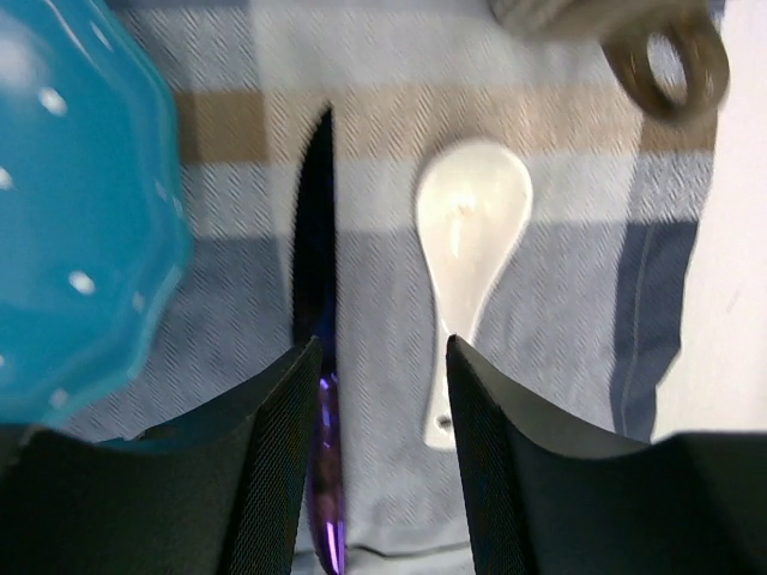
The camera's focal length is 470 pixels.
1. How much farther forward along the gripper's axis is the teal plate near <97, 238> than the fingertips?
4.7 centimeters in the pointing direction.
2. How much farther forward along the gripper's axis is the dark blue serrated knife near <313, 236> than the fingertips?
5.5 centimeters in the pointing direction.
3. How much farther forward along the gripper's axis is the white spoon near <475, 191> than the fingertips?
6.5 centimeters in the pointing direction.
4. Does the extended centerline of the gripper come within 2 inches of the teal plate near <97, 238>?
no
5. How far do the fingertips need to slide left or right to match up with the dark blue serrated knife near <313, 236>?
My estimate is 2.9 centimeters to the left.
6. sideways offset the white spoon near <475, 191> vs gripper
It's 3.5 centimeters to the right.
